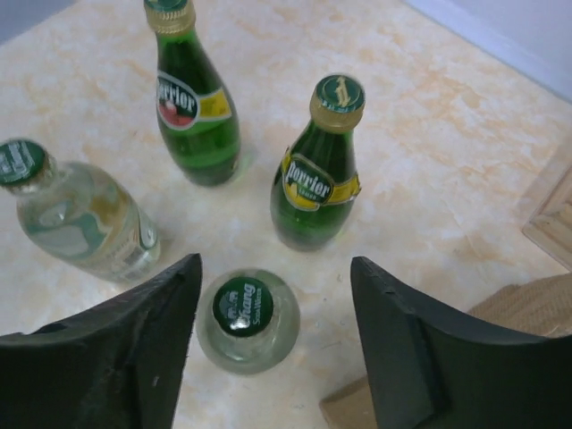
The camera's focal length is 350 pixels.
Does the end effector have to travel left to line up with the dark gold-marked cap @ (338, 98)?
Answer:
No
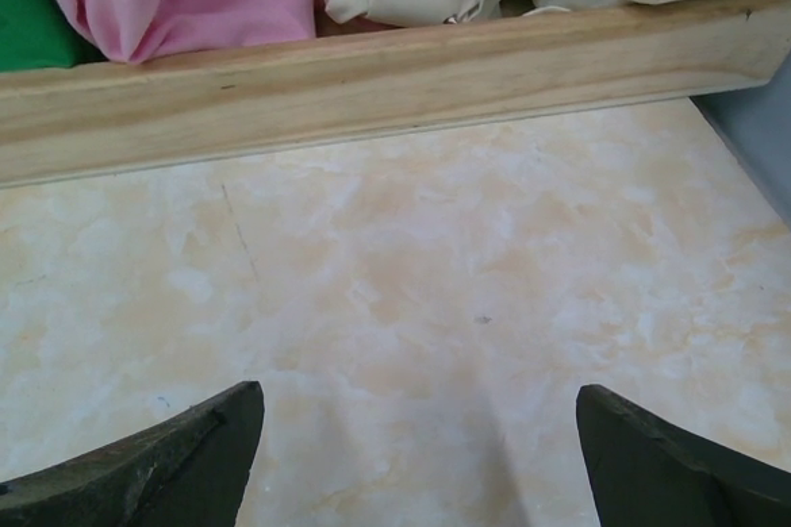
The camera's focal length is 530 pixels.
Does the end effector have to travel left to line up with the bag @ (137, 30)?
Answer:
Yes
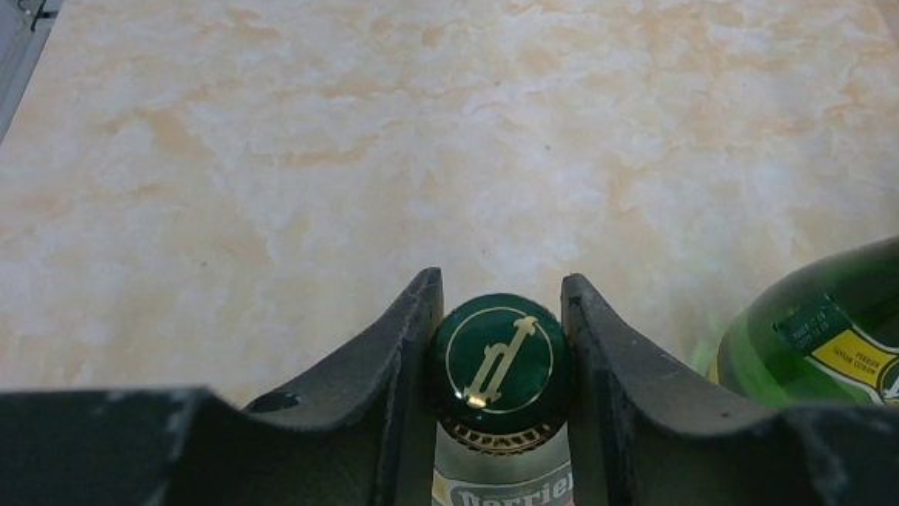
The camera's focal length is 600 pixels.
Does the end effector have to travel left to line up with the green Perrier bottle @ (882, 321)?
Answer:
No
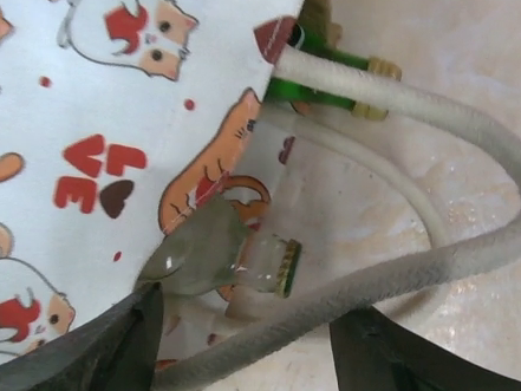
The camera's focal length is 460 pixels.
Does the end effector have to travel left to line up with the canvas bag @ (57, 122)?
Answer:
Yes
